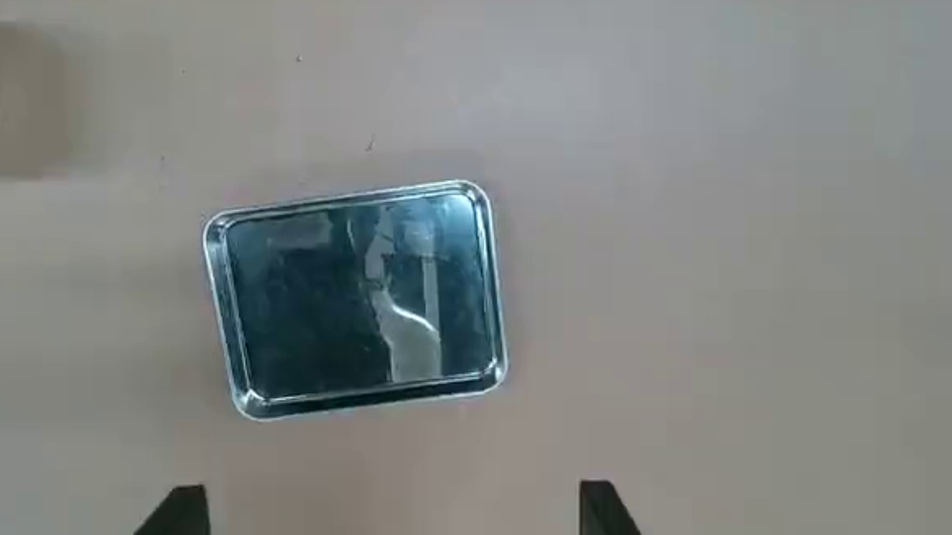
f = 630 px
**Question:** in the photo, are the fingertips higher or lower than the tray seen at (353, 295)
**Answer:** The fingertips are lower in the photo.

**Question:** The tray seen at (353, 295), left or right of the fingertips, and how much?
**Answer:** Measured sideways from the fingers, the position of the tray seen at (353, 295) is 7.0 centimeters left.

